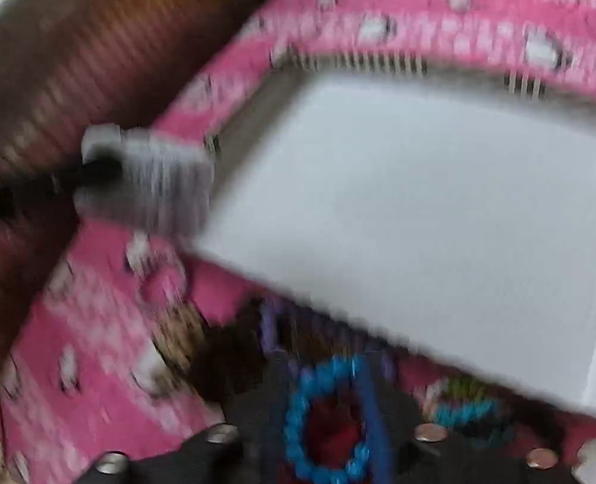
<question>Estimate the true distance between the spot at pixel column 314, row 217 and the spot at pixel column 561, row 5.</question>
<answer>about 38.3 cm</answer>
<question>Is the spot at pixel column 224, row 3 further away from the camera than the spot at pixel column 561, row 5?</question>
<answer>yes</answer>
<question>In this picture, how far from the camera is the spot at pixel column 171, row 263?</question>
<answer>about 29.4 cm</answer>
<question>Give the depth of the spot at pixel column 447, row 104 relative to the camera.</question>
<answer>about 27.8 cm</answer>
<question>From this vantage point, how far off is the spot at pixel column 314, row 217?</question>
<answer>about 26.2 cm</answer>
